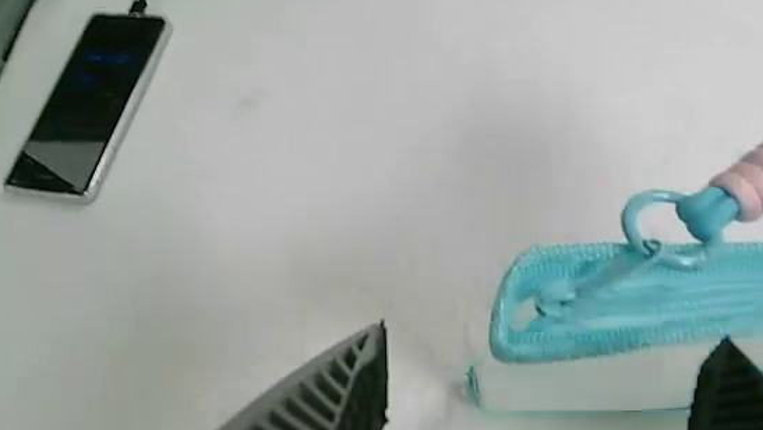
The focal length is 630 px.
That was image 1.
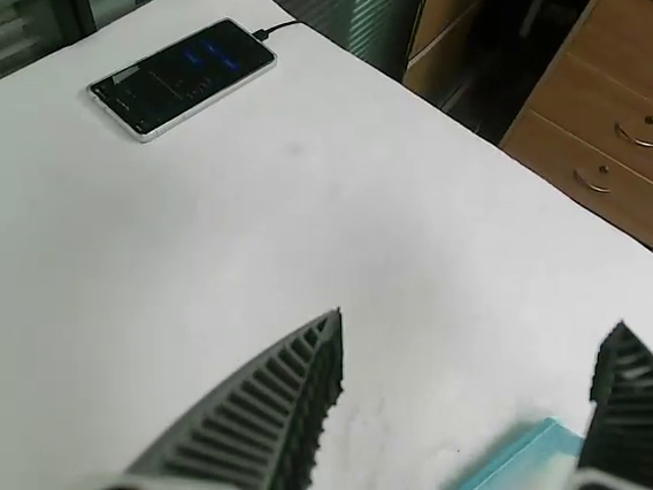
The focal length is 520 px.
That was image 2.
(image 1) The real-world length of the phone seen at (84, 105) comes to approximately 5.8 in.
